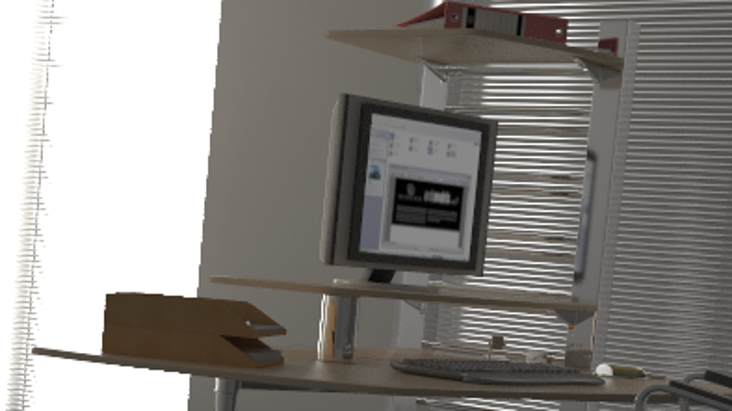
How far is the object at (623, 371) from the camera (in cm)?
382.2
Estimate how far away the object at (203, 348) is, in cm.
323.1
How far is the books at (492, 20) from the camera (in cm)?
389.2
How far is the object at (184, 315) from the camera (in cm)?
322.5
